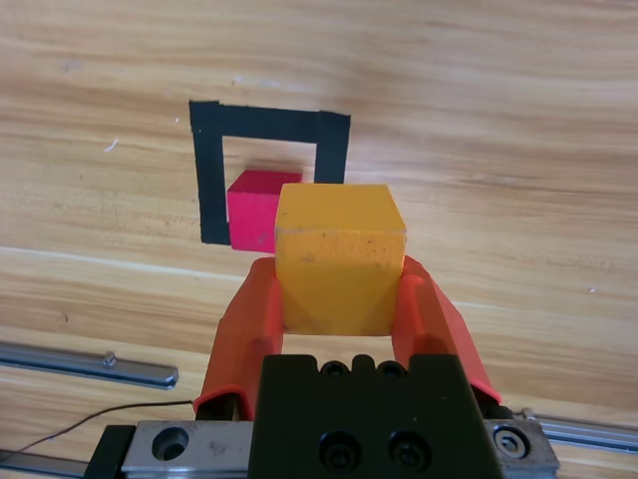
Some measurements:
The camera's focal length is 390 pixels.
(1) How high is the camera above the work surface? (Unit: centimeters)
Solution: about 24.9 centimetres
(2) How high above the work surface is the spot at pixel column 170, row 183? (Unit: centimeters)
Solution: about 0.0 centimetres
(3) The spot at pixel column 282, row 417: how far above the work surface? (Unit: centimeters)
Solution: about 20.4 centimetres
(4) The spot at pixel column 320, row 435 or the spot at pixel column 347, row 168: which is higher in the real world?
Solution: the spot at pixel column 320, row 435
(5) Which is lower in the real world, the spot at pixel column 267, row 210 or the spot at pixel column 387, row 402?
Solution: the spot at pixel column 267, row 210
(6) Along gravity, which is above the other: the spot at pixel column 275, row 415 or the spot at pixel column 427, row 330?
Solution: the spot at pixel column 275, row 415
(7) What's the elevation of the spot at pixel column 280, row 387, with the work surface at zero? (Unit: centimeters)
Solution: about 19.8 centimetres
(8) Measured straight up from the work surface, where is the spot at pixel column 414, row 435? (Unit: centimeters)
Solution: about 20.5 centimetres
